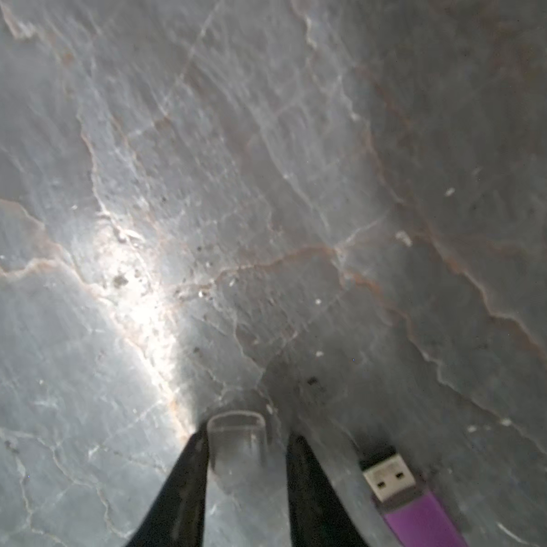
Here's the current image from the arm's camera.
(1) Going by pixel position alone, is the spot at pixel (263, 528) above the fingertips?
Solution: No
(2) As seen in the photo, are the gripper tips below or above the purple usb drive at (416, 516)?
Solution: Above
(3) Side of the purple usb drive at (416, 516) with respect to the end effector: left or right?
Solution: Right
